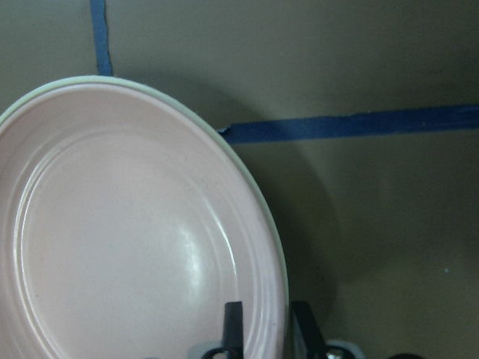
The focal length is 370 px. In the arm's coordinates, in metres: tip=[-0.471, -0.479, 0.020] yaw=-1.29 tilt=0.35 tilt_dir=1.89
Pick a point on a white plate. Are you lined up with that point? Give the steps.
White plate: at (125, 222)
Where the gripper would land: (268, 319)
Gap right in the picture ≈ -0.086 m
Gap up in the picture ≈ 0.036 m
Picture right, in the arm's axes = (cos(yaw), sin(yaw)) = (cos(-1.29), sin(-1.29)) = (0.277, -0.961)
Picture up, in the arm's axes = (-sin(yaw), cos(yaw)) = (0.961, 0.277)
Move = gap right × picture right + gap up × picture up = -0.086 × (0.277, -0.961) + 0.036 × (0.961, 0.277) = (0.011, 0.093) m
New position = tip + move = (-0.471, -0.479) + (0.011, 0.093) = (-0.460, -0.386) m
Length of the move = √(0.011² + 0.093²) = 0.094 m
Lined up (within 0.02 m)? 0.094 ≥ 0.02, so no
